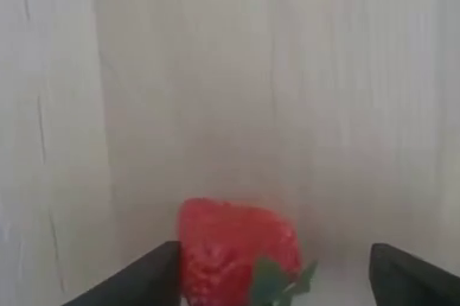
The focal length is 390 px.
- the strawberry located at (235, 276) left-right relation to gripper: Left
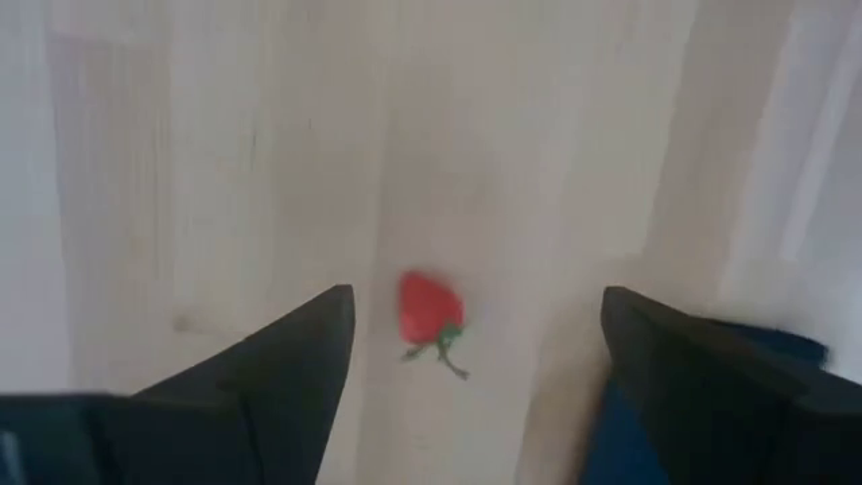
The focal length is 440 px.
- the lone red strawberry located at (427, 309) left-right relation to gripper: Left
